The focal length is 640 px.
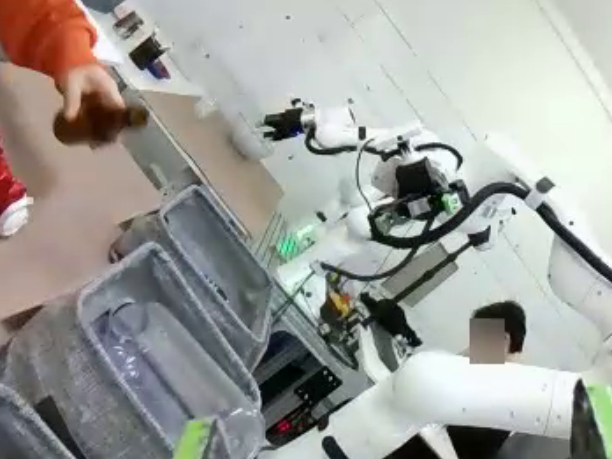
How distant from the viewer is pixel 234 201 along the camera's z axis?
6.802ft

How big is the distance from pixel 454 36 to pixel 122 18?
6.008 feet

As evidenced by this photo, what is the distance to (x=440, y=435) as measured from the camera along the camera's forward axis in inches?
88.74

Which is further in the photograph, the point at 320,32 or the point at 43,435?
the point at 320,32

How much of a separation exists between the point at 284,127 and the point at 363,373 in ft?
2.953

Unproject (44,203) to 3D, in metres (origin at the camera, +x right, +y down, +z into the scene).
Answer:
(-0.321, -0.034, 0.738)

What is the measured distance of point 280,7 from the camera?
328.8 centimetres

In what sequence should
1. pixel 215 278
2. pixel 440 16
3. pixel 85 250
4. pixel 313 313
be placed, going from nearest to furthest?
1. pixel 85 250
2. pixel 215 278
3. pixel 313 313
4. pixel 440 16

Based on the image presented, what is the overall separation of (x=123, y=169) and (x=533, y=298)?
9.274 ft

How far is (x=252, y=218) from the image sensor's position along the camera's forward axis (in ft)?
6.989

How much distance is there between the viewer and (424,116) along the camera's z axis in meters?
3.346

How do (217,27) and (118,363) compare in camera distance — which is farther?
(217,27)

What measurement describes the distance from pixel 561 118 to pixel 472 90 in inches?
20.88

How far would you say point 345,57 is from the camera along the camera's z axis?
10.888ft

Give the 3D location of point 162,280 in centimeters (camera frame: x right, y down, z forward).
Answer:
(-16.1, 5.6, 70.0)

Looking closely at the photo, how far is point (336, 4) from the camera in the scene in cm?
325.2

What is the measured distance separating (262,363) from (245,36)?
184.1 cm

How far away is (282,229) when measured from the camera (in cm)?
275.5

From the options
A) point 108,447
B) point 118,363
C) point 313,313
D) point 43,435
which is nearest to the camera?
point 43,435

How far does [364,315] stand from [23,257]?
6.394 feet

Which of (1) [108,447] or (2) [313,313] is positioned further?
(2) [313,313]

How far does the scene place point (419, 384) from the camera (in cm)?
91.9

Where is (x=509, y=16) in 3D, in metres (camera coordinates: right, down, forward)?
(1.067, -1.155, 3.168)
